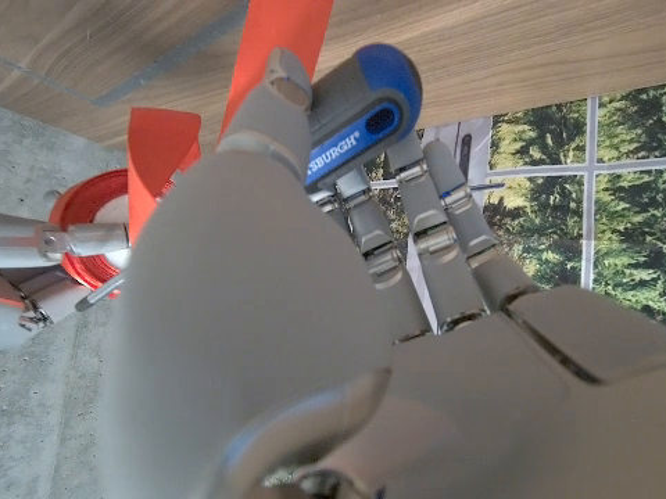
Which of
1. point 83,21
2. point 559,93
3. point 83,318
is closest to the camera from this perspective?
point 559,93

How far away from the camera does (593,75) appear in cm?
31.1

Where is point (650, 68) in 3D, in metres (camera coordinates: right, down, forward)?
(0.332, -0.174, 0.289)

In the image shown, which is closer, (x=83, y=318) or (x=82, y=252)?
(x=82, y=252)

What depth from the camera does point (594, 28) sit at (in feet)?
0.86

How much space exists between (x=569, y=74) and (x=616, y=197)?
0.14 m

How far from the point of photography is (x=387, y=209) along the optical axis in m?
0.49

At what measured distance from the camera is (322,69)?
0.39 metres

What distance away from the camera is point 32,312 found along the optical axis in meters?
0.25

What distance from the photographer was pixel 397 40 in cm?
32.4

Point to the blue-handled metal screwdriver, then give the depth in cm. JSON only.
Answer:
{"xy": [362, 104], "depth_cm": 11.0}

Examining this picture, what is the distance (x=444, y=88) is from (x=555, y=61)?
4.71 inches

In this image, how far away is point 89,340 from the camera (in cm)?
77.7

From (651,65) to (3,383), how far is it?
111.8 centimetres

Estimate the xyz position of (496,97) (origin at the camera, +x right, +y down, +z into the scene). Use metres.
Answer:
(0.210, -0.179, 0.377)

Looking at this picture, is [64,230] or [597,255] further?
[597,255]

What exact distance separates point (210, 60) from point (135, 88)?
17.4cm

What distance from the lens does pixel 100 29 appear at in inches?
15.70
